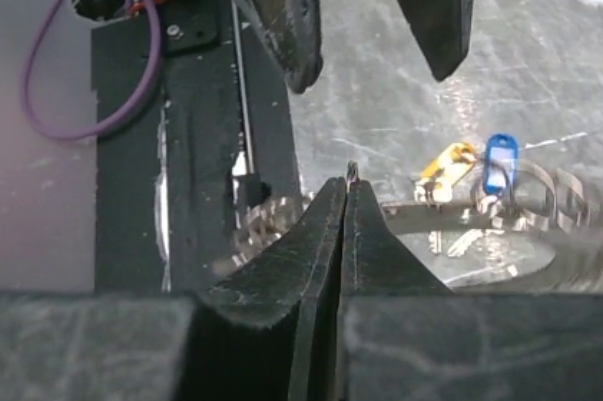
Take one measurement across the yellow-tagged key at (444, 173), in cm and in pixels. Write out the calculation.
Actual size ≈ 5.2 cm
Edge pixels: (426, 201), (465, 143)
Size in pixels = √((465 - 426)² + (201 - 143)²) = 70 px
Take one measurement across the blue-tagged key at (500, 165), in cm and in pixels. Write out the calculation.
Actual size ≈ 4.5 cm
Edge pixels: (499, 195), (502, 135)
Size in pixels = √((502 - 499)² + (195 - 135)²) = 60 px
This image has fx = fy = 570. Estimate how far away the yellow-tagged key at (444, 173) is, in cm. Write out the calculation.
Distance = focal length · actual size / size in pixels = 570 · 5.2 / 70 = 42.3 cm
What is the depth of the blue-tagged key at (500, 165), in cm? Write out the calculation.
Distance = focal length · actual size / size in pixels = 570 · 4.5 / 60 = 42.8 cm
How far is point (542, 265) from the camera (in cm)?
37.2
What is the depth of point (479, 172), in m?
0.41
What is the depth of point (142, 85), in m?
0.45
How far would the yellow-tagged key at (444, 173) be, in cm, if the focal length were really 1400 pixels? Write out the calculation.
Distance = focal length · actual size / size in pixels = 1400 · 5.2 / 70 = 104.0 cm
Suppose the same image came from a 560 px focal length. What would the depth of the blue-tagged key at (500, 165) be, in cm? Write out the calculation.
Distance = focal length · actual size / size in pixels = 560 · 4.5 / 60 = 42.0 cm
